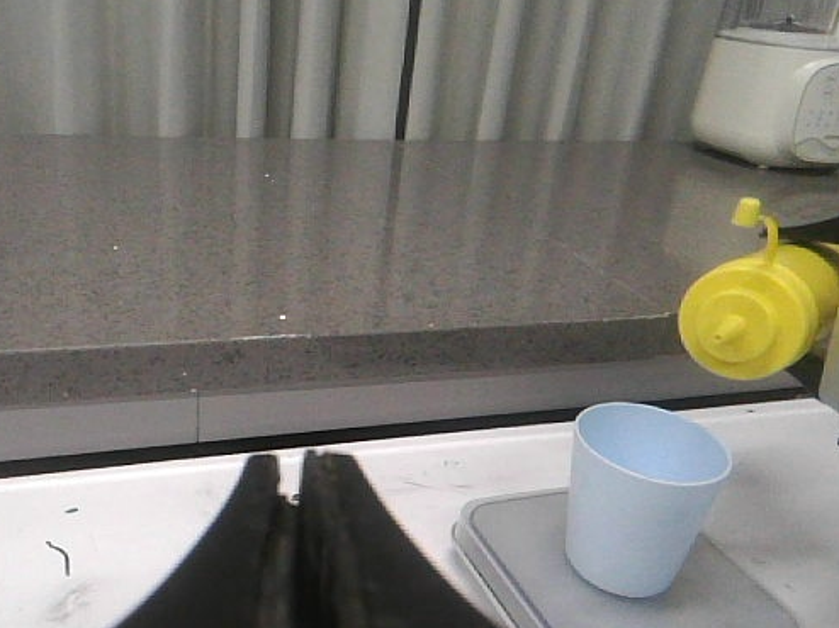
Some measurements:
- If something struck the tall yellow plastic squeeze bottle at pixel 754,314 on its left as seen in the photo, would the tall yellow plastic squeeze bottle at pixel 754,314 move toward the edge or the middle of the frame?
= the edge
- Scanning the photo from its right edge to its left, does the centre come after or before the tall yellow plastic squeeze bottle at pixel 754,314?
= after
